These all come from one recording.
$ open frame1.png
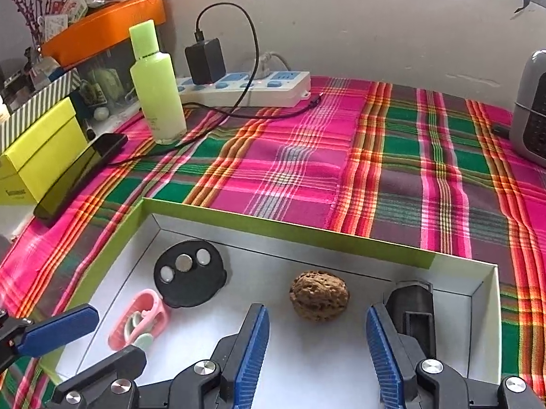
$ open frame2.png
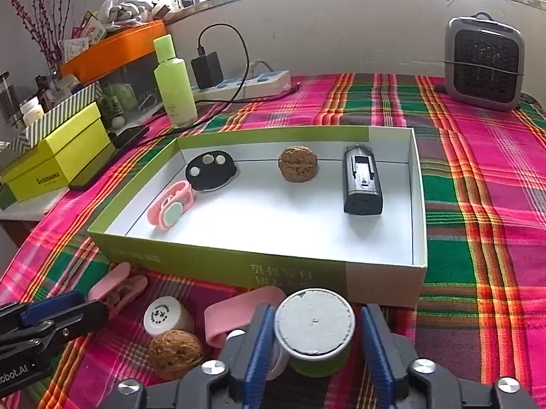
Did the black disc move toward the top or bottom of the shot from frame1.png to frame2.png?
top
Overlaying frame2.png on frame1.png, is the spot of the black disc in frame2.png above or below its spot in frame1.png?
above
